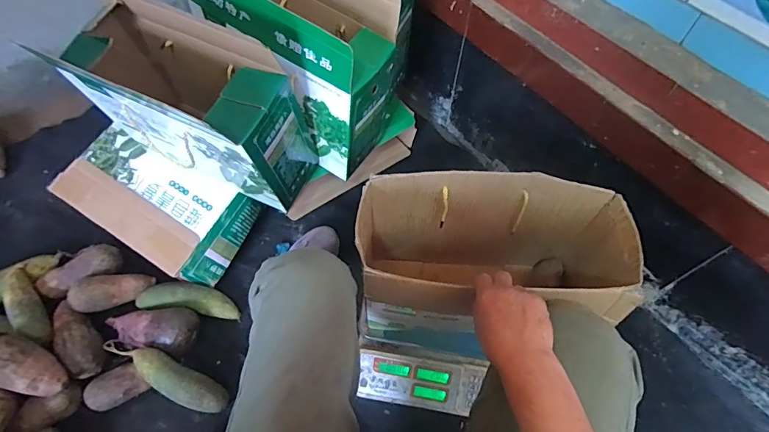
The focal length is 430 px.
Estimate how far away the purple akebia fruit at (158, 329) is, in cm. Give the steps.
Opposite edges: (105, 320), (194, 339)
Real span ≈ 17.2 cm
Apparent span = √((194 − 105)² + (339 − 320)²) = 91 px
Depth = focal length × real span / apparent span = 430 × 17.2 / 91 = 81.3 cm
